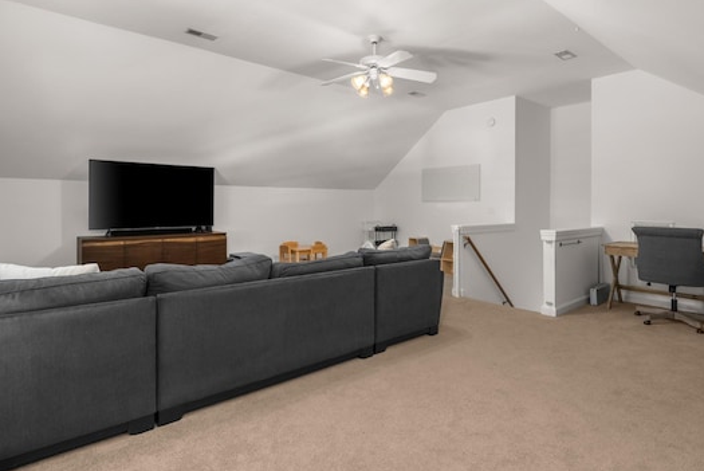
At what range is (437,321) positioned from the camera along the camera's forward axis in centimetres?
367

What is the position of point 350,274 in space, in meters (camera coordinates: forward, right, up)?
(3.00, -0.01, -0.27)

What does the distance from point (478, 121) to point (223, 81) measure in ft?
13.2

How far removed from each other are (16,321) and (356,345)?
197 centimetres

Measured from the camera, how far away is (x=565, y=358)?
3.21m

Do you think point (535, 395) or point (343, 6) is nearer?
point (535, 395)

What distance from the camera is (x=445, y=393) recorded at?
2593 millimetres

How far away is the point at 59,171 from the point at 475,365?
216 inches

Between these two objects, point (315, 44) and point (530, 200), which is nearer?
point (315, 44)

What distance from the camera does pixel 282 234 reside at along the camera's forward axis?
763 centimetres

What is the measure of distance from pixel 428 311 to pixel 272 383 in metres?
1.49

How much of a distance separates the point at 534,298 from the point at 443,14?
4753 millimetres

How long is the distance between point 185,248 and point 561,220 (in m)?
5.93

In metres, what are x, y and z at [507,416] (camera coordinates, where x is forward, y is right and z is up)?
(2.34, 0.84, -0.97)

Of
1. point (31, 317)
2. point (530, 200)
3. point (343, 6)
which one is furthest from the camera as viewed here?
point (530, 200)

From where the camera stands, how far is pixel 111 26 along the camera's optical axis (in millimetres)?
3905

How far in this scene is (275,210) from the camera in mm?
7536

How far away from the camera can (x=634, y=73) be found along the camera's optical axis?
5.00 metres

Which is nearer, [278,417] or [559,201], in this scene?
[278,417]

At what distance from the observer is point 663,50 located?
3.10 meters

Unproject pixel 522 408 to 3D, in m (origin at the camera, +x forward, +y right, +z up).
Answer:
(2.43, 0.95, -0.96)

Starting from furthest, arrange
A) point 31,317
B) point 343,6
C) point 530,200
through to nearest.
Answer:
point 530,200 → point 343,6 → point 31,317

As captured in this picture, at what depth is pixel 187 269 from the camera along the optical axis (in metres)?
2.44
